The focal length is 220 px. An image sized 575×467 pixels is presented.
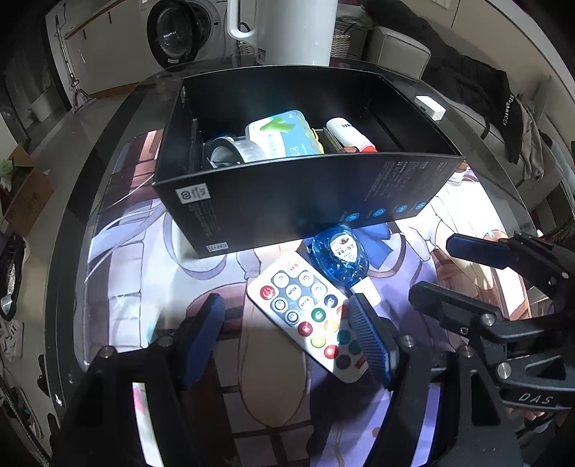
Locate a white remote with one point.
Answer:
(309, 316)

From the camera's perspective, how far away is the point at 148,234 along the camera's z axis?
0.140 metres

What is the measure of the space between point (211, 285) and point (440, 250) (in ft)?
0.581

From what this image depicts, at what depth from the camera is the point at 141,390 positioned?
0.297 ft

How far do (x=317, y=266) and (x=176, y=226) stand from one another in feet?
0.334

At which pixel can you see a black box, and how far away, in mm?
[288, 208], 108 mm

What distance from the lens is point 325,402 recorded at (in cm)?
10.0

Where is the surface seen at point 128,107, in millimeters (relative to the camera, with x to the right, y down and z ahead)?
(-266, -221, 250)

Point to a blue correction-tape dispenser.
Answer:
(341,255)

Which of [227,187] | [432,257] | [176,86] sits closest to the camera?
[227,187]

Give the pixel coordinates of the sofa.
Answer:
(402,52)

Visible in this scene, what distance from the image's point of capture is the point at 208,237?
115 mm

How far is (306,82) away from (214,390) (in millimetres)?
226

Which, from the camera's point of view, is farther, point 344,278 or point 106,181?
point 106,181

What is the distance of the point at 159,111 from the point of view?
240 millimetres

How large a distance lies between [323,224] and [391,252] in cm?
5.8

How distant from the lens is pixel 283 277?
0.436 ft

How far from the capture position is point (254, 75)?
0.133 meters

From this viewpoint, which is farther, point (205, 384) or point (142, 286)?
point (142, 286)

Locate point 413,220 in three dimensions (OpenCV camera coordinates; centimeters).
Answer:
(10.6, -1.6, 16.3)

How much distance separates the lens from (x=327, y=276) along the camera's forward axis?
132 millimetres
